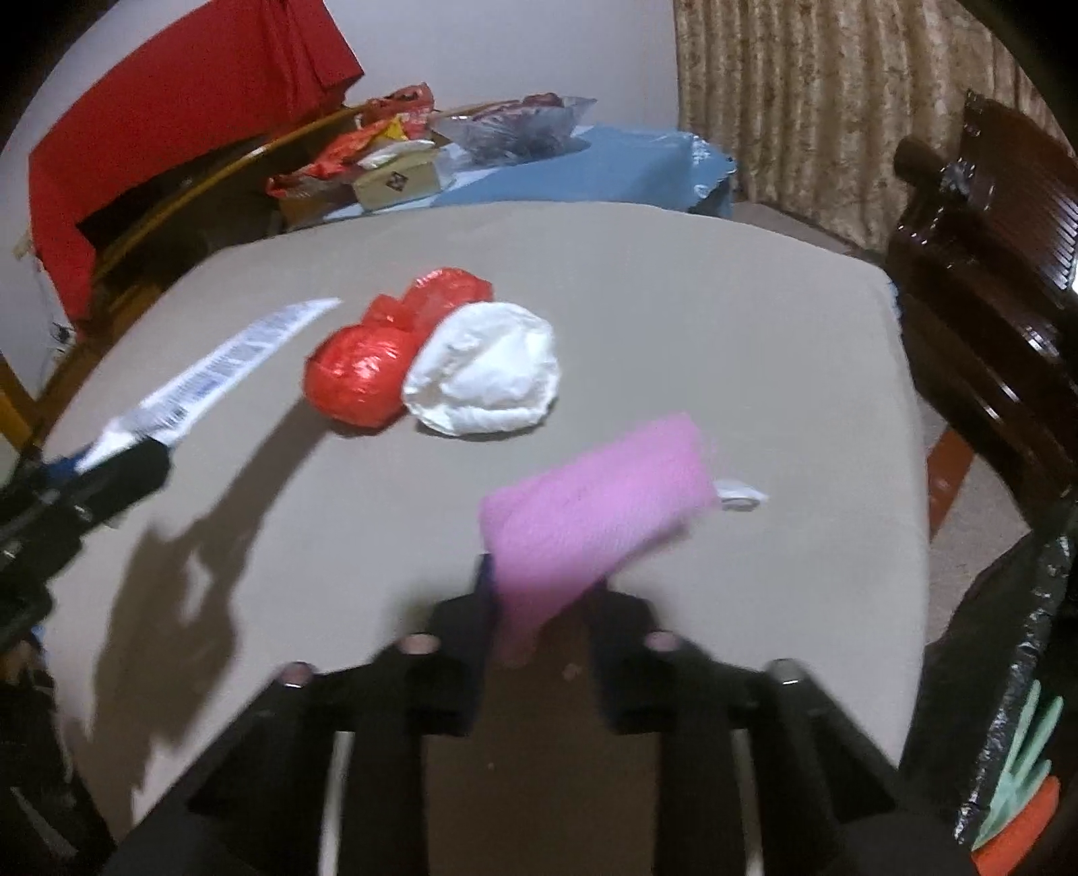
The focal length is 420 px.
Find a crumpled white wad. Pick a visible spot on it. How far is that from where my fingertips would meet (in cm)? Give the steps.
Where the fingertips would meet: at (543, 574), depth ≈ 12.9 cm
Crumpled white wad: at (485, 377), depth ≈ 15.2 cm
Forward = object depth - fingertip depth = 15.2 - 12.9 = 2.3 cm
Right of the fingertips ≈ -2.2 cm
Down from the fingertips ≈ -6.7 cm
Total distance = √(forward² + right² + down²) = √(2.3² + (-2.2)² + (-6.7)²) = 7.4 cm
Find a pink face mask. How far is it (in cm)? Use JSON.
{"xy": [592, 512], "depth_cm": 10.3}
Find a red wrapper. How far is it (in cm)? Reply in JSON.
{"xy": [364, 371], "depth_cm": 16.5}
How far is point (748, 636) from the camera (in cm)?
10.9
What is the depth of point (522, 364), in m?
0.154
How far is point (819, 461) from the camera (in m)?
0.141
